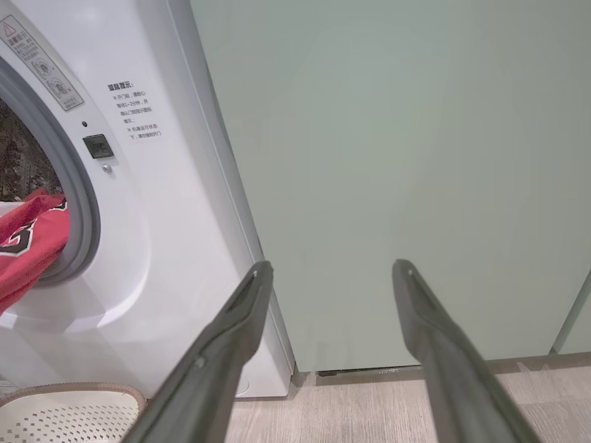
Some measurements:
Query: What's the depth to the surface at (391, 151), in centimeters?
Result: 29.9 cm.
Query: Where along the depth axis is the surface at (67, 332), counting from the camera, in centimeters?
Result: 49.1 cm.
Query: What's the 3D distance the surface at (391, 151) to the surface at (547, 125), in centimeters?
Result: 15.3 cm.
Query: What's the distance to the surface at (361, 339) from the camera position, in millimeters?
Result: 453 mm.
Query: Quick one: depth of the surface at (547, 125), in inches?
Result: 10.6 in.
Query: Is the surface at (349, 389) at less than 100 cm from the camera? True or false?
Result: True.
